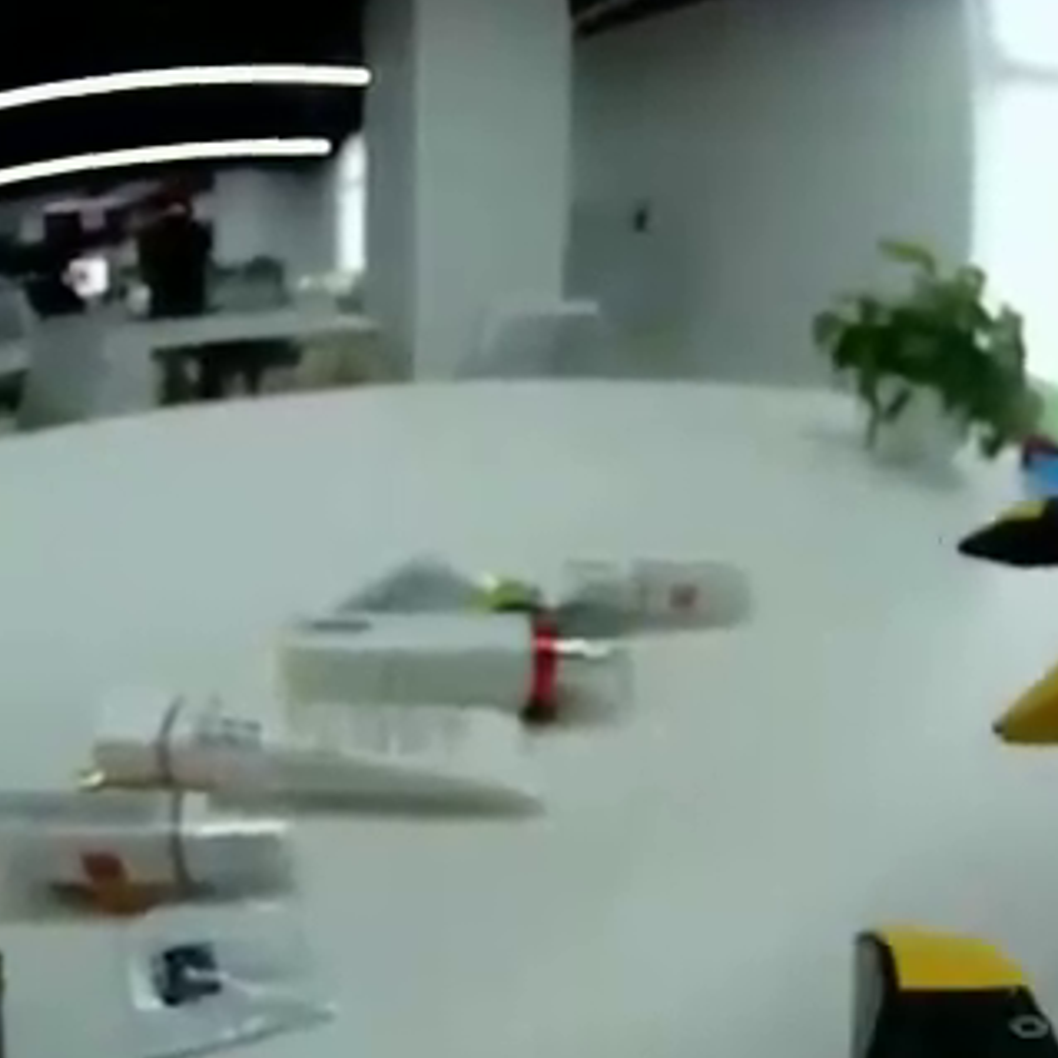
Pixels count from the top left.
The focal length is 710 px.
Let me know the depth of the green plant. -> 74.5 centimetres
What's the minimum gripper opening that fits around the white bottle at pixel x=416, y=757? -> 3.9 centimetres
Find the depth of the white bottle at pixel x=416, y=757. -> 28.7 centimetres
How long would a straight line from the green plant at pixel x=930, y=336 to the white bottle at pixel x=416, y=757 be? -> 95.9 centimetres
